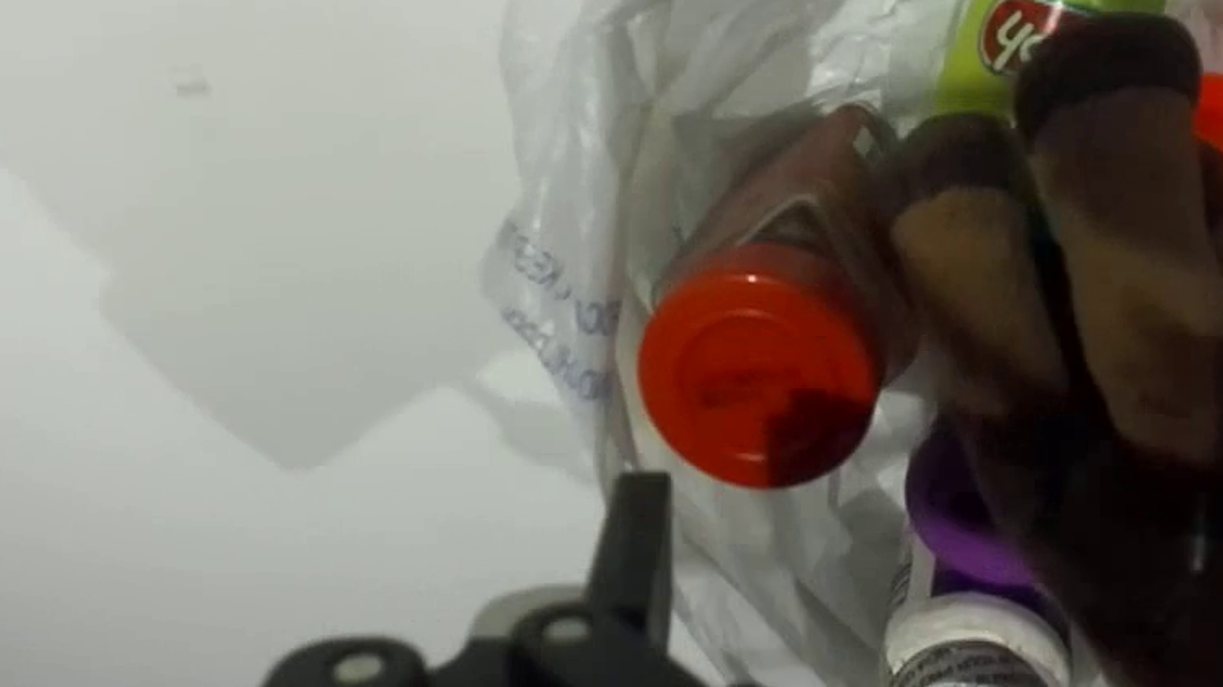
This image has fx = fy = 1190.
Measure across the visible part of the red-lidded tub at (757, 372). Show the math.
True size ≈ 6.3 cm
Edge pixels: (687, 459), (873, 205)
Apparent size = √((873 - 687)² + (459 - 205)²) = 315 px
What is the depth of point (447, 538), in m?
0.391
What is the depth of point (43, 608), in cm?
45.0
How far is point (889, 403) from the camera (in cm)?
32.2
